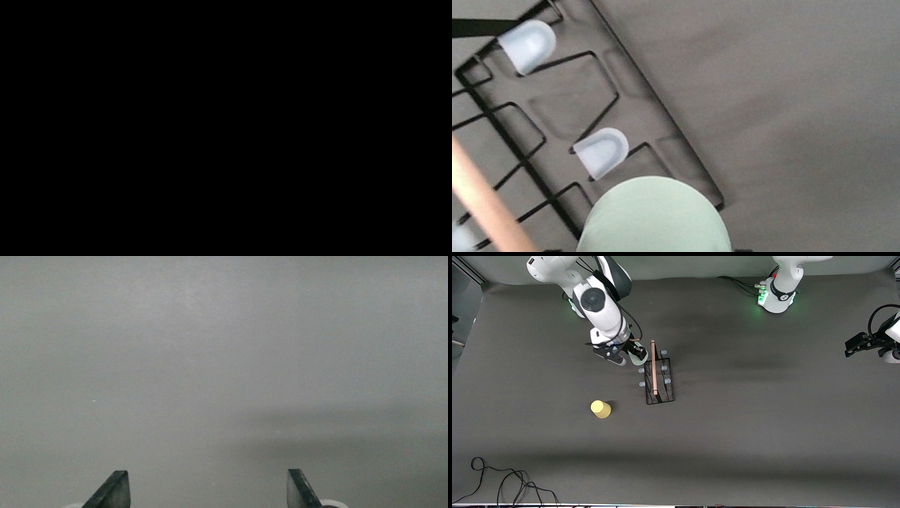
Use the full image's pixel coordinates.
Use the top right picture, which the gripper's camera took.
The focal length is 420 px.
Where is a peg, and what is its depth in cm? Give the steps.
Location: (600, 151)
Opposite edges: (583, 164), (623, 135)
Apparent span = sqrt((623 - 583)**2 + (164 - 135)**2) = 49 px
True span ~ 2.5 cm
Depth = focal length * true span / apparent span = 420 * 2.5 / 49 = 21.4 cm
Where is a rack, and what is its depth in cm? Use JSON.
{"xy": [644, 117], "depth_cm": 36.0}
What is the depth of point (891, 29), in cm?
33.2
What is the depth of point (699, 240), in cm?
16.7
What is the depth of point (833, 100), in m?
0.348
